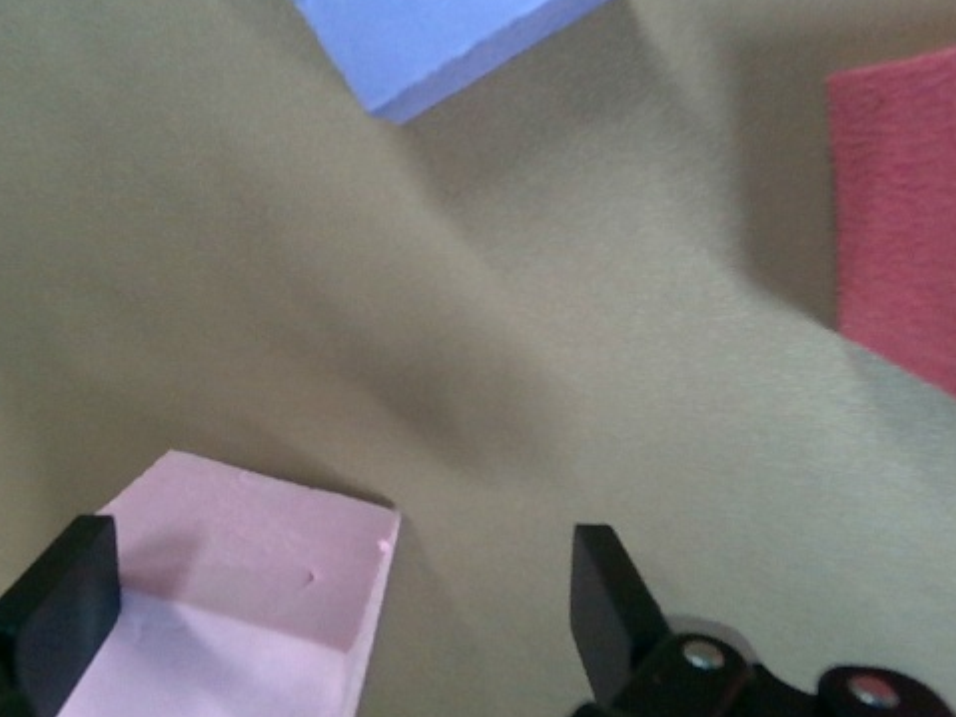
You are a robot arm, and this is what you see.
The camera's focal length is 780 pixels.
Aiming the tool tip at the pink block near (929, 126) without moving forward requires 105 millimetres right and 90 millimetres up.
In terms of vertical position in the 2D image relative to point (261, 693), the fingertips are further up.
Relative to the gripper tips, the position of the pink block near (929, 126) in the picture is higher.
